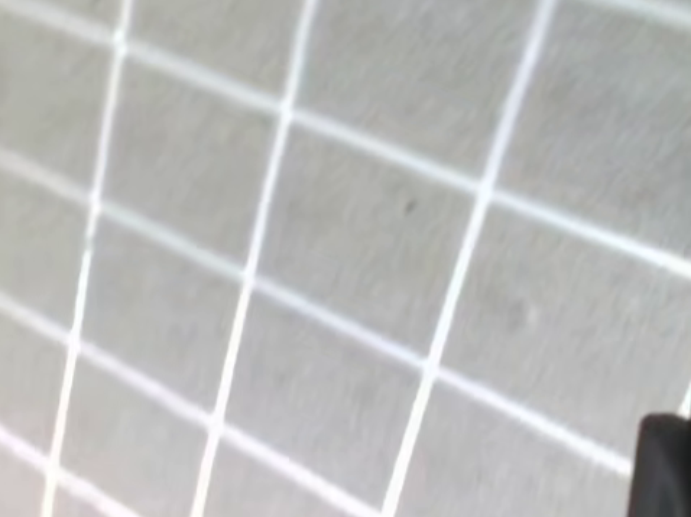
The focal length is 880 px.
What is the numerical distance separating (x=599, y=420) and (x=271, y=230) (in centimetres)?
7.8

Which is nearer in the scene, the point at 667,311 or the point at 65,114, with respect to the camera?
the point at 667,311

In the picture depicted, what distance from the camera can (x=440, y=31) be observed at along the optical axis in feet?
0.532

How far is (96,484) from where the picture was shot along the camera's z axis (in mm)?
234

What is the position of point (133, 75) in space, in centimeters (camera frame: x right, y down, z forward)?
(-4.7, -4.1, 19.8)

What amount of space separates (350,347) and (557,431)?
0.046m

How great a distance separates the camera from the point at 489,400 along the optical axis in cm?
17.4

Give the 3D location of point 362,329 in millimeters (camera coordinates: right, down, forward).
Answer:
(3, 15, 184)

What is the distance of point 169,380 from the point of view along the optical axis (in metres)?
0.212

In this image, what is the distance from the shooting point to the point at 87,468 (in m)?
0.234

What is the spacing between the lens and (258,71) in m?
0.183

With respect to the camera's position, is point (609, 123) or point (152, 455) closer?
point (609, 123)

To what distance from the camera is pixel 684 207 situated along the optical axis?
14.9 centimetres

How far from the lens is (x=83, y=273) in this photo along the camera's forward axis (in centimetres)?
21.9

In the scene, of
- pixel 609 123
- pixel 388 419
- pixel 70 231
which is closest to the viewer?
pixel 609 123

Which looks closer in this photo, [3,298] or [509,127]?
[509,127]

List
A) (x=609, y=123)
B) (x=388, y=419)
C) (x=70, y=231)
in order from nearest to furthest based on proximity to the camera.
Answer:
1. (x=609, y=123)
2. (x=388, y=419)
3. (x=70, y=231)

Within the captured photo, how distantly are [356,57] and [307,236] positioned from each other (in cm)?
3.9

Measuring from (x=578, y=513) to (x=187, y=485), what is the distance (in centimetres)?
9.7

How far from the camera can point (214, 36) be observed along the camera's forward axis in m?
0.186

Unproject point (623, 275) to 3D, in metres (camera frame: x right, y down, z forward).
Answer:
(0.050, 0.003, 0.156)
